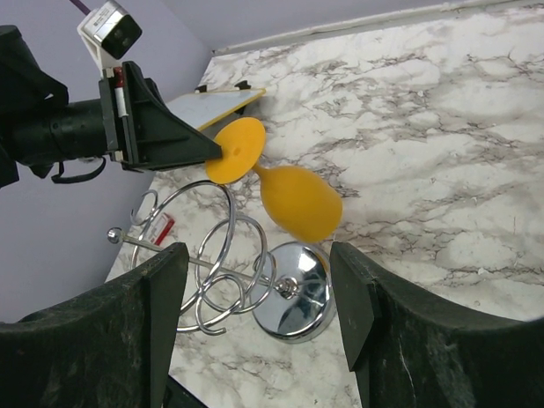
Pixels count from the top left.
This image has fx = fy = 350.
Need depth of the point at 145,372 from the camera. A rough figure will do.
Roughly 4 in.
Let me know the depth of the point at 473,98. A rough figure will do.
Roughly 19 in.
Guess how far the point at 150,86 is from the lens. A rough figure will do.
Roughly 14 in.
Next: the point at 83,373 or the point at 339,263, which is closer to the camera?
The point at 83,373.
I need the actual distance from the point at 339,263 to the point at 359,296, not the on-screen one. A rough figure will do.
Roughly 1 in.
